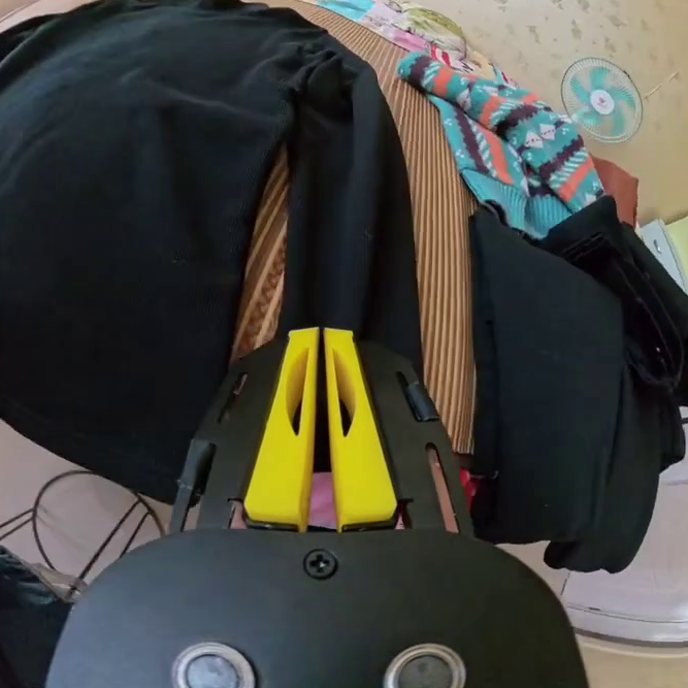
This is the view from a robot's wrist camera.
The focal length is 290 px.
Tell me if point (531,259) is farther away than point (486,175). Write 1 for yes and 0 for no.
0

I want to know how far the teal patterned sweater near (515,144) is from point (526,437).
Measured in 3D, the distance from the teal patterned sweater near (515,144) to point (526,437) is 519 mm.

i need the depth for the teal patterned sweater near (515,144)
The camera depth at the teal patterned sweater near (515,144) is 414 mm.

